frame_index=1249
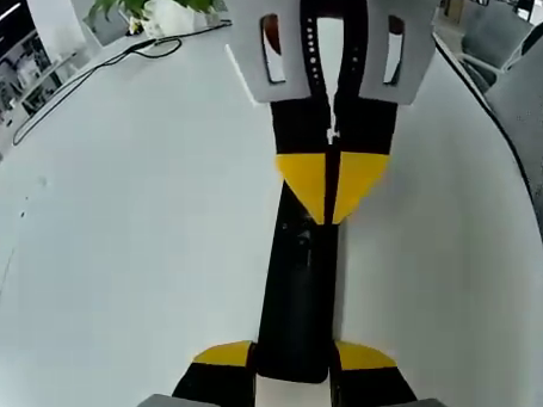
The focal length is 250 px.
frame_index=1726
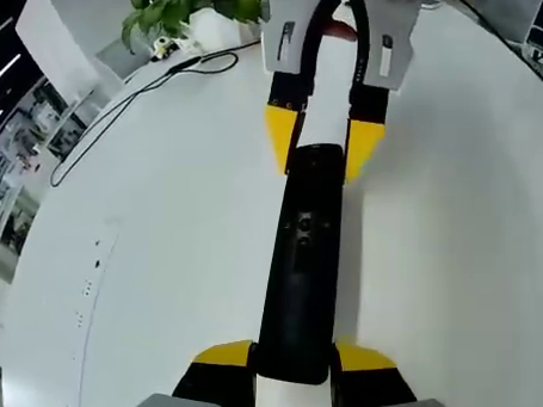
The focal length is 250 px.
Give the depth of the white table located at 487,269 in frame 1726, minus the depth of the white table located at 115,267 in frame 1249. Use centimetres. -5.3
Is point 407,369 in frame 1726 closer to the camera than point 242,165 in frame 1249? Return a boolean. true
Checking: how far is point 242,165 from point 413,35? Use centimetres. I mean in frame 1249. 15.8
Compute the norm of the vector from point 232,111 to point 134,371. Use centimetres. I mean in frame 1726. 31.4
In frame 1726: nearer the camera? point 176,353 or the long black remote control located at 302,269 long black remote control located at 302,269
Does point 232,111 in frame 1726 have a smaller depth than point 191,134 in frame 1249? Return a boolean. false
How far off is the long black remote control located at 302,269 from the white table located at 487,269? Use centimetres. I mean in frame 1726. 12.3
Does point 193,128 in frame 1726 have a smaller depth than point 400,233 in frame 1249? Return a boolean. false
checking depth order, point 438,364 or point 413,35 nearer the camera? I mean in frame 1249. point 413,35
